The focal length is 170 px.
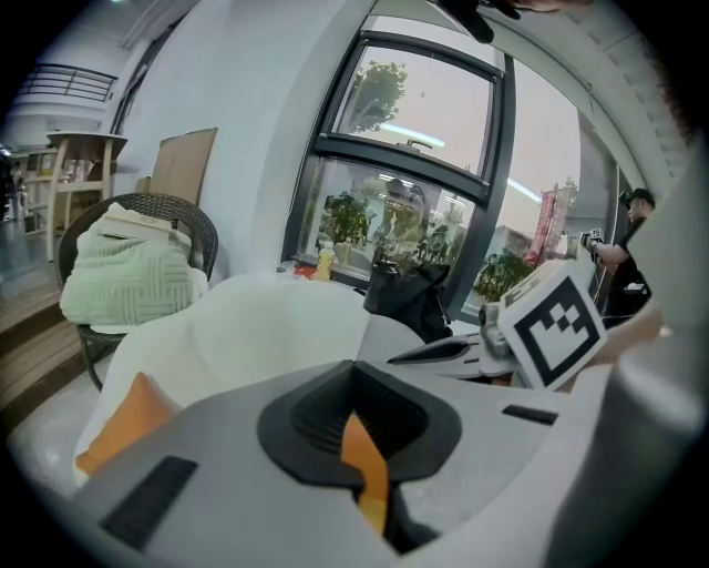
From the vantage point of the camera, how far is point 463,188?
646 millimetres

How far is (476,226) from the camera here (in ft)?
2.26

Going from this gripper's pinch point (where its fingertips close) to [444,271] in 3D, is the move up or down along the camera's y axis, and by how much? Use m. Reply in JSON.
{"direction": "up", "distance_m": 0.090}

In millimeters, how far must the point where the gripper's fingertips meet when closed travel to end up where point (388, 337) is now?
372

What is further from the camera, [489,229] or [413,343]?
[489,229]

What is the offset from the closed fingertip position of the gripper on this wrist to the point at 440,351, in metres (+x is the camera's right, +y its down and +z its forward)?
(0.086, 0.022, 0.051)

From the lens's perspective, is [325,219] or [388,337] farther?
[325,219]

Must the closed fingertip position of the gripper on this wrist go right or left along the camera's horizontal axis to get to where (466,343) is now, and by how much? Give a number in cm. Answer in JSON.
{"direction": "right", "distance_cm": 10.6}

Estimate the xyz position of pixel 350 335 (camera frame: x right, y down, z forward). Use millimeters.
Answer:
(-6, 148, 441)

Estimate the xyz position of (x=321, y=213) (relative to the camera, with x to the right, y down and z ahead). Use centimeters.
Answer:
(-17.0, -37.3, 88.2)

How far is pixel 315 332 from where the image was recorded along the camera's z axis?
0.41 metres

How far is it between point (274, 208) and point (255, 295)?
1.440ft

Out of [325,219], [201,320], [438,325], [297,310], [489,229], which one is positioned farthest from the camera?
[325,219]

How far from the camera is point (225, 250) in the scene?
0.59 meters

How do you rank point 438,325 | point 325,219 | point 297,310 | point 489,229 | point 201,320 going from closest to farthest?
point 201,320, point 297,310, point 438,325, point 489,229, point 325,219

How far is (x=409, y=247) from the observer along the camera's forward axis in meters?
0.86

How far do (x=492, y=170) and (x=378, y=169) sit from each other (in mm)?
576

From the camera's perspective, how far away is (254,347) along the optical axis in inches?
12.75

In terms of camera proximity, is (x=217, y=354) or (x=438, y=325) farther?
(x=438, y=325)

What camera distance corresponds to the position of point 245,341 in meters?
0.32

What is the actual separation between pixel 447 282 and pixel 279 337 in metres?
0.85

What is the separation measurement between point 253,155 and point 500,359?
2.548 feet

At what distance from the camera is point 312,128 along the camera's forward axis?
61.4cm

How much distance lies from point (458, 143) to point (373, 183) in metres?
0.49

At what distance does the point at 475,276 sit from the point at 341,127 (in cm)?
100.7

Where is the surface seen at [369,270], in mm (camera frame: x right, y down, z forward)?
(94, -61, 935)

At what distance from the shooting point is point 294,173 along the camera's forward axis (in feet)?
2.15
